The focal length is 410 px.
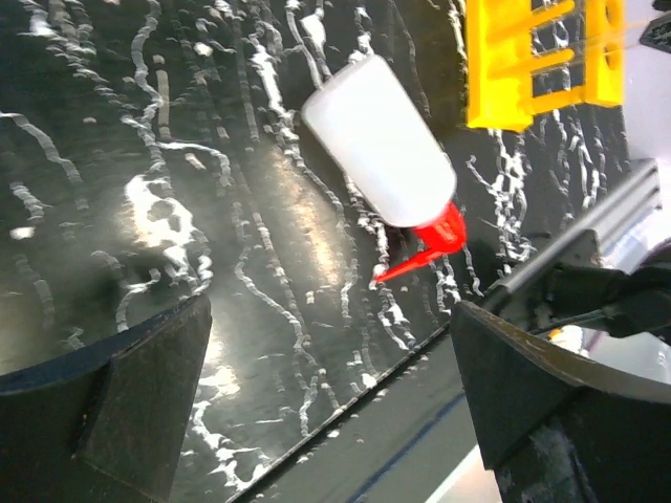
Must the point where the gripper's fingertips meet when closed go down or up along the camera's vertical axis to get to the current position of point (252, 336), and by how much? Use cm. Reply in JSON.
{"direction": "down", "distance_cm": 3.3}

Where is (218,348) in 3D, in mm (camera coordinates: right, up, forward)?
(-72, -57, 249)

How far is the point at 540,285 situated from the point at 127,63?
0.40 meters

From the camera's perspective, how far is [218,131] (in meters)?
0.24

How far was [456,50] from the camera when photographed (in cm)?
34.9

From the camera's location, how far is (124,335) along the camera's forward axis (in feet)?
0.33

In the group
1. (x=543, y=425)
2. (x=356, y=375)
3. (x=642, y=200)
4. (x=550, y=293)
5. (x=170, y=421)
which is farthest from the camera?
(x=642, y=200)

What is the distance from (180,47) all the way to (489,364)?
0.23m

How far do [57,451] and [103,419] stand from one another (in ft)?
0.04

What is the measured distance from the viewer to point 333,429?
11.77 inches

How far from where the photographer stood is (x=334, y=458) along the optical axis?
29.9 cm

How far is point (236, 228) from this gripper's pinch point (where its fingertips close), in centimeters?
12.3

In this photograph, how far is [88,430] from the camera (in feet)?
0.24

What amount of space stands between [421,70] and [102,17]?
0.23 meters

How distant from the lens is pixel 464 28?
1.158ft

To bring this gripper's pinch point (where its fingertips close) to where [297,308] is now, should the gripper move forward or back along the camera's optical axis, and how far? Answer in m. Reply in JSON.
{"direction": "forward", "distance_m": 0.128}

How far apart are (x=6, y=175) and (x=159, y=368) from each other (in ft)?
0.50

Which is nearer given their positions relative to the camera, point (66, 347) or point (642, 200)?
point (66, 347)

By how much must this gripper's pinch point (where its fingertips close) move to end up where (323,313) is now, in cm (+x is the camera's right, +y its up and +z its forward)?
(-0.8, -2.2, 14.0)

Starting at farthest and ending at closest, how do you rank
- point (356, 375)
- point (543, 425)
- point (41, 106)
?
1. point (356, 375)
2. point (41, 106)
3. point (543, 425)

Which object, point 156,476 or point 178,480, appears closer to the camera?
point 156,476

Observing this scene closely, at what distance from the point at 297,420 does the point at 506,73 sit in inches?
13.03

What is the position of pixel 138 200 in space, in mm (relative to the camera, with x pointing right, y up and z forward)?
(-107, 30, 220)

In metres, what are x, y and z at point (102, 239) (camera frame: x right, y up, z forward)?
(-0.122, 0.008, 0.211)

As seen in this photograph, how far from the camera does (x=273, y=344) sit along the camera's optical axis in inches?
10.58

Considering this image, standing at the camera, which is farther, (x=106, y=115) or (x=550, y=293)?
(x=550, y=293)

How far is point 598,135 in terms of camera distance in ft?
1.61
